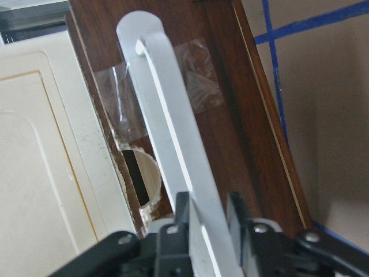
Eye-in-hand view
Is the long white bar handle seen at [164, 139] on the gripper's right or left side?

left

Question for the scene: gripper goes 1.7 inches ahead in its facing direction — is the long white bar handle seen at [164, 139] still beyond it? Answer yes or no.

no

